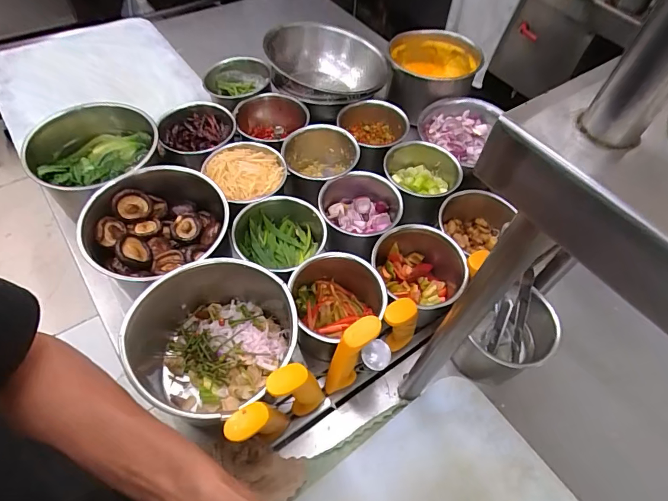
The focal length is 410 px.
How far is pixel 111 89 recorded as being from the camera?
0.839 meters

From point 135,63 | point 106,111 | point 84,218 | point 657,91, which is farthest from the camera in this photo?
point 135,63

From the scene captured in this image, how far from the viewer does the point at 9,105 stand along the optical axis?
75.8cm

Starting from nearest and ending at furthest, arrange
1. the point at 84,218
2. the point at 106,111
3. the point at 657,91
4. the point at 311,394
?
the point at 657,91, the point at 311,394, the point at 84,218, the point at 106,111

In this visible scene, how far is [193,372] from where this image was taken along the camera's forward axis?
0.514m

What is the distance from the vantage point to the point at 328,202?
0.648 m

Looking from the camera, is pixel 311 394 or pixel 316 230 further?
pixel 316 230

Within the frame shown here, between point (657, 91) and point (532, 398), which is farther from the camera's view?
point (532, 398)

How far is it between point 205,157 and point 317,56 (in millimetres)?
339

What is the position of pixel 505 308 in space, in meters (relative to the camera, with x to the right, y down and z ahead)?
(0.212, 0.072, 0.511)

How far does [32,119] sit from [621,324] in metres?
1.029

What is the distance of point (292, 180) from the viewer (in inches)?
23.59

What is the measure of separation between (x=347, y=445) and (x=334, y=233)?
0.261m

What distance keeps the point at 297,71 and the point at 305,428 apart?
653 millimetres

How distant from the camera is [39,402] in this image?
1.068 feet

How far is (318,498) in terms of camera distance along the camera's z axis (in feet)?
1.393

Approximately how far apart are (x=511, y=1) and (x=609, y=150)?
1594 mm

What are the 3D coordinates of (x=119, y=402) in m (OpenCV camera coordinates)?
(-0.179, 0.127, 0.346)

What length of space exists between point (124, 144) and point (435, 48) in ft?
1.945

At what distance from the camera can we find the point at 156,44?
91.1cm

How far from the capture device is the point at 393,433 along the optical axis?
46.6cm

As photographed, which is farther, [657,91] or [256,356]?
[256,356]

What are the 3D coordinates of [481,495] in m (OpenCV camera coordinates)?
(0.157, 0.262, 0.441)
